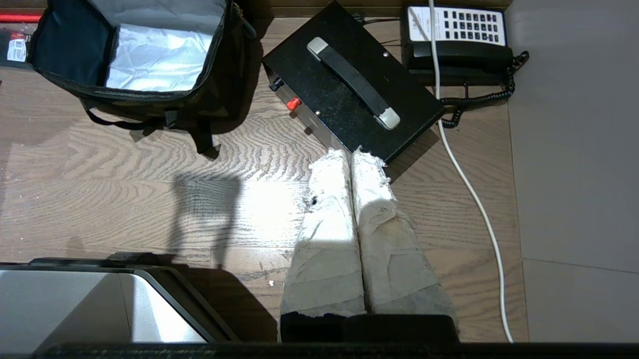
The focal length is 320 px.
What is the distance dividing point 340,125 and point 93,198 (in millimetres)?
531

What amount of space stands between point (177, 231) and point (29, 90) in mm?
461

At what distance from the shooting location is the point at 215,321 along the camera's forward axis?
1.554 ft

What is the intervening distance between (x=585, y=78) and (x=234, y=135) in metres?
0.623

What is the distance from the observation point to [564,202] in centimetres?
53.7

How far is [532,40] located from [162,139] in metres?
0.756

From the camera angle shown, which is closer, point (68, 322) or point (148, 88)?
point (68, 322)

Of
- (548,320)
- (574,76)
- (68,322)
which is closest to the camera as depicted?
(68,322)

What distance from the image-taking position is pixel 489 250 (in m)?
0.635

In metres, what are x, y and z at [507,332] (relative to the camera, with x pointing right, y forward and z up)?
(0.364, 0.619, -0.296)

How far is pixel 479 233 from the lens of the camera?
0.638 metres

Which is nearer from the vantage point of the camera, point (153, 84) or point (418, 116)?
point (418, 116)

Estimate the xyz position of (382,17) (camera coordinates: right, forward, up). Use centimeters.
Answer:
(13.7, 71.2, 36.5)

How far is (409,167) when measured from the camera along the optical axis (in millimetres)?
655

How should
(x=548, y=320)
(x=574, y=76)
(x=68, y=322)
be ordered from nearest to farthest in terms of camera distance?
(x=68, y=322) → (x=574, y=76) → (x=548, y=320)

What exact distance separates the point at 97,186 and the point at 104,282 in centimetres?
37.9

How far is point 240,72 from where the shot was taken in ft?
2.110

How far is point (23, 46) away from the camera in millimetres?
699

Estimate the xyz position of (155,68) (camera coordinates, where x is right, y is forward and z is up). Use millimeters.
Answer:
(-358, 693, 244)

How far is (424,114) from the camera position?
1.700 feet

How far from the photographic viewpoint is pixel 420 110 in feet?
1.704

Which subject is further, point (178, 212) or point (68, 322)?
point (178, 212)

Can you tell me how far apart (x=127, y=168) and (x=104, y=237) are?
0.145 meters
